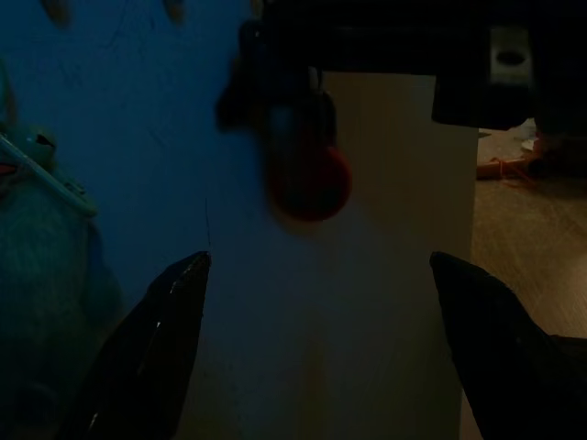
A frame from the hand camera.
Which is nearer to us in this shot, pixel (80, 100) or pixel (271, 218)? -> Pixel (80, 100).
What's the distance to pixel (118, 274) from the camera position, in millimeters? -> Roughly 159 mm.
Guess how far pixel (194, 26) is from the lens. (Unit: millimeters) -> Roughly 164 mm.
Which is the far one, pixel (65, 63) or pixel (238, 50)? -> Pixel (238, 50).
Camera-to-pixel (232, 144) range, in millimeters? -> Roughly 188 mm.
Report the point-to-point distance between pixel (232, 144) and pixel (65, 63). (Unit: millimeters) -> Roughly 78 mm.
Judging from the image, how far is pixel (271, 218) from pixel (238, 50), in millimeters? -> Roughly 90 mm.
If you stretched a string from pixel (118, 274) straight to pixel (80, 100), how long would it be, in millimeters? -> Roughly 72 mm.
